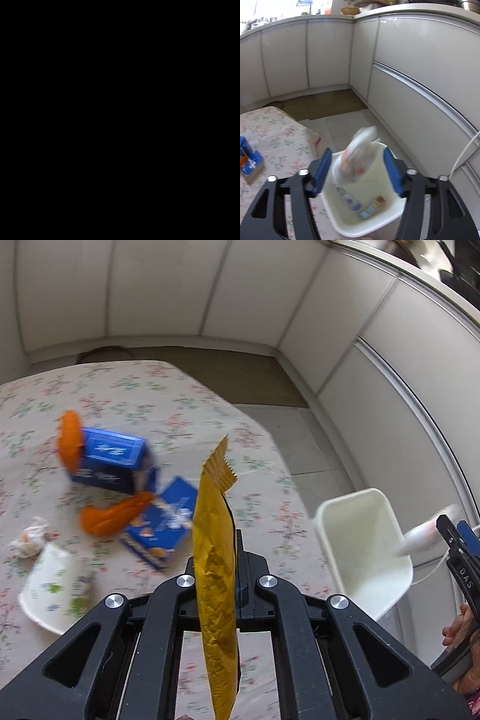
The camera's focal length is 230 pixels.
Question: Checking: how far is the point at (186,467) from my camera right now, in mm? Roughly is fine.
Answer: 296 millimeters.

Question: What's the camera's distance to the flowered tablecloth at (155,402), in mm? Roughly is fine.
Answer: 334 millimeters.

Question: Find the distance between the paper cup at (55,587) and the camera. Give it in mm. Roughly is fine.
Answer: 135 millimeters.

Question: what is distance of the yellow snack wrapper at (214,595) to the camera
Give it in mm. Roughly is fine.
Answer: 60 millimeters.

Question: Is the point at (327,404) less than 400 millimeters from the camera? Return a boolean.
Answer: False

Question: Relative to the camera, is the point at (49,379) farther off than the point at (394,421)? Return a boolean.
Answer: False

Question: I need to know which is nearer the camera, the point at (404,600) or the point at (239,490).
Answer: The point at (239,490).

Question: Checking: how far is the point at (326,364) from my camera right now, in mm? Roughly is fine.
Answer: 758 millimeters.

